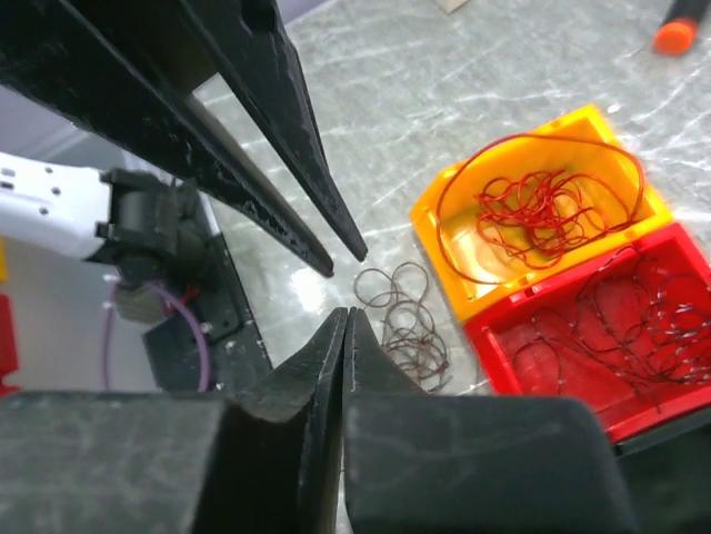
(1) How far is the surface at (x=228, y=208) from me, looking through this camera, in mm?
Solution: 516mm
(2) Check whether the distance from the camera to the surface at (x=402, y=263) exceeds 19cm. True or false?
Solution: true
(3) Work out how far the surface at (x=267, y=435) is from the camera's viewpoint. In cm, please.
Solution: 4cm
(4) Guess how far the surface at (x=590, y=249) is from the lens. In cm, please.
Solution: 34cm
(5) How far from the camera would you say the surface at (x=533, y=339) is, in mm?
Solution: 393mm
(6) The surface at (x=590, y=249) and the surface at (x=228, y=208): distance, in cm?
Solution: 38cm
